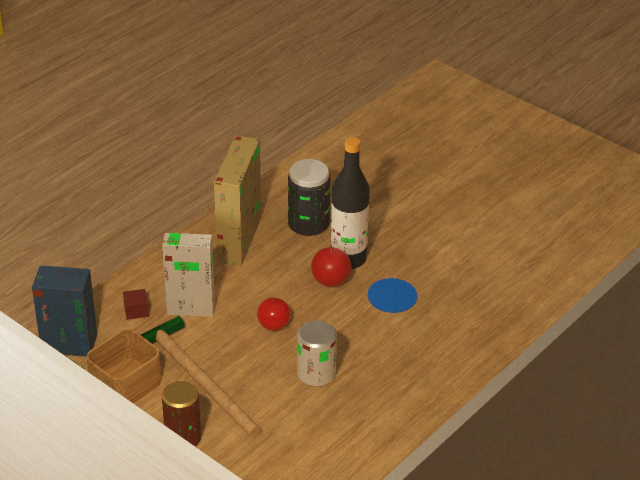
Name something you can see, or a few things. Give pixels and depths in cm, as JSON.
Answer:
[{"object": "box", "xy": [237, 200], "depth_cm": 300.6}, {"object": "coaster", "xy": [392, 295], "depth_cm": 305.1}]

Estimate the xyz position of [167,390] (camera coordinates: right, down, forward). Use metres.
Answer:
(-0.272, 0.269, 2.673)

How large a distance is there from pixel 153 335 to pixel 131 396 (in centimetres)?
16.5

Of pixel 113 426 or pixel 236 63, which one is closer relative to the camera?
pixel 113 426

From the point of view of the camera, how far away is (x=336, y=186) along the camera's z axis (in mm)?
3008

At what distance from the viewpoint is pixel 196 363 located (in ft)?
9.42

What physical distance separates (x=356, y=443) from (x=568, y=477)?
1.354 feet

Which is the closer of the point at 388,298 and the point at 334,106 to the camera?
the point at 388,298

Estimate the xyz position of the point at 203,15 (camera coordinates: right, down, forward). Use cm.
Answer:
(-39.9, -76.8, 512.1)

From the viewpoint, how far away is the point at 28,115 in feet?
15.28

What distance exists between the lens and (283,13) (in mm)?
5138

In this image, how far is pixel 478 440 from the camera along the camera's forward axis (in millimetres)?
2137

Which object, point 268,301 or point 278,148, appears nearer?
point 268,301

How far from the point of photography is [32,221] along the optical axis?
13.977ft

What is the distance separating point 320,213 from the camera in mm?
3160

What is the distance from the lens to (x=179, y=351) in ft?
9.47

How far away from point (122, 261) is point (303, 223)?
1.09 meters

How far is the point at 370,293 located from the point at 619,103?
1975mm
